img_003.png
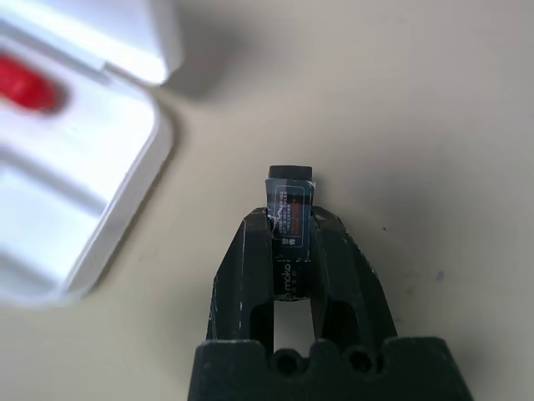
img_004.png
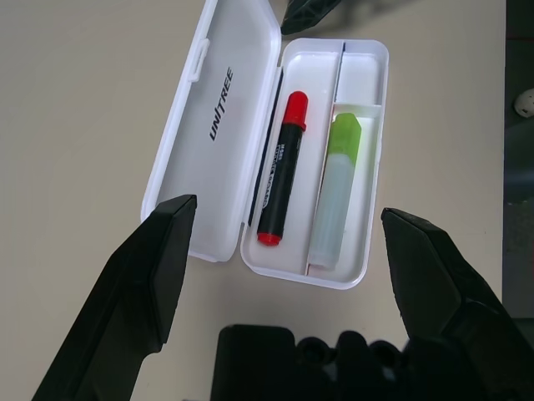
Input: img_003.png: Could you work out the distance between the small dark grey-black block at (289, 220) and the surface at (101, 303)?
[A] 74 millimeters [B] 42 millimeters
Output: A
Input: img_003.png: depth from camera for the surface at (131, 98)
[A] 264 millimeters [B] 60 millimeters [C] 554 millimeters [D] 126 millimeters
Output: D
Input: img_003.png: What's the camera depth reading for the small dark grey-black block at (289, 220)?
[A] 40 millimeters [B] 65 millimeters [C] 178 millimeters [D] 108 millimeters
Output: D
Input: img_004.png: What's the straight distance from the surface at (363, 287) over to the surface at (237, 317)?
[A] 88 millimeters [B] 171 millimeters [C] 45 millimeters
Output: A
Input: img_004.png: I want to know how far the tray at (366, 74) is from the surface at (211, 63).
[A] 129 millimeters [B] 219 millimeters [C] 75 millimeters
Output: A
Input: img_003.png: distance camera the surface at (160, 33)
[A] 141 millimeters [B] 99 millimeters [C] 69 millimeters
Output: B
